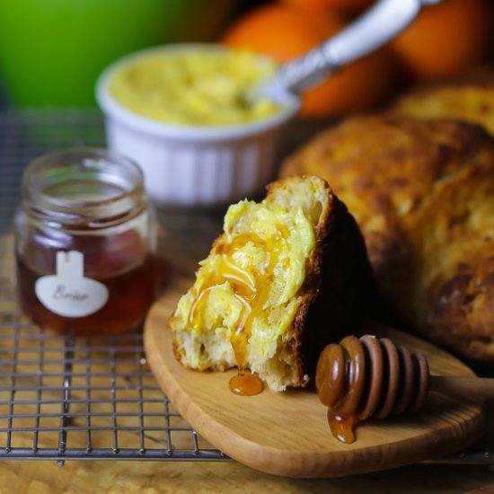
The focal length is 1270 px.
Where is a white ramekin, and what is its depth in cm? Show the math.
Pixel: (195, 146)
Edge pixels: (105, 119), (274, 172)
Size in pixels = sqrt((274 - 105)^2 + (172 - 119)^2) = 177 px
True size ≈ 8.3 cm
Distance = focal length * true size / size in pixels = 1270 * 8.3 / 177 = 59.6 cm
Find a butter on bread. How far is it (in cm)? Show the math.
Pixel: (275, 286)
Edge pixels: (201, 370), (341, 203)
Size in pixels = sqrt((341 - 201)^2 + (370 - 203)^2) = 218 px
True size ≈ 7.8 cm
Distance = focal length * true size / size in pixels = 1270 * 7.8 / 218 = 45.4 cm
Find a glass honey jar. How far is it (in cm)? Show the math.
Pixel: (84, 243)
Edge pixels: (79, 150), (92, 333)
Size in pixels = sqrt((92 - 79)^2 + (333 - 150)^2) = 183 px
True size ≈ 7.3 cm
Distance = focal length * true size / size in pixels = 1270 * 7.3 / 183 = 50.7 cm
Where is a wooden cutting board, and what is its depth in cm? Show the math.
Pixel: (304, 415)
Edge pixels: (161, 385), (479, 439)
Size in pixels = sqrt((479 - 161)^2 + (439 - 385)^2) = 323 px
True size ≈ 11.2 cm
Distance = focal length * true size / size in pixels = 1270 * 11.2 / 323 = 44.0 cm
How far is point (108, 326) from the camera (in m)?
0.513
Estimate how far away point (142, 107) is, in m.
0.589
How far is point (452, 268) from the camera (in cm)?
50.4
